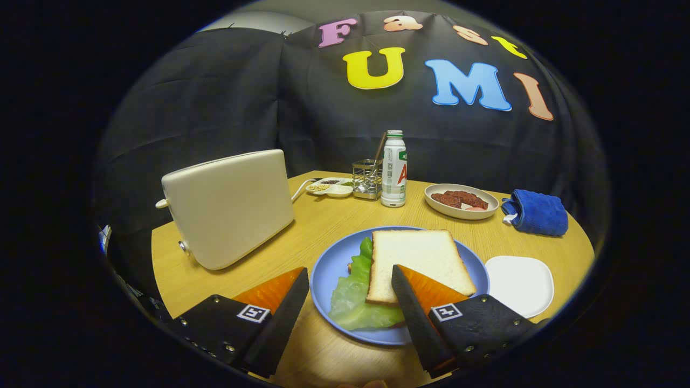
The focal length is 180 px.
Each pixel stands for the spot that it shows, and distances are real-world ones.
dist the point at (443, 84) to the point at (479, 240)?
That's roughly 0.710 m.
dist the point at (260, 264) to the point at (252, 240)?
That's roughly 0.046 m.
dist the point at (472, 95) to the point at (297, 156)?
That's roughly 0.984 m.
Could you figure out which of the point at (260, 264) and the point at (297, 156) is farther away?
The point at (297, 156) is farther.
Please compare the point at (443, 84) and the point at (388, 89) and say which is nearer to the camera.
The point at (443, 84) is the nearer one.
Depth estimate for the point at (472, 95), please.
The camera is 0.456 m from the point at (472, 95).
Guess how far the point at (252, 240) is from the lens.
I'd estimate 0.238 m.
Is the point at (479, 240) out past 0.1 m from the camera?
yes
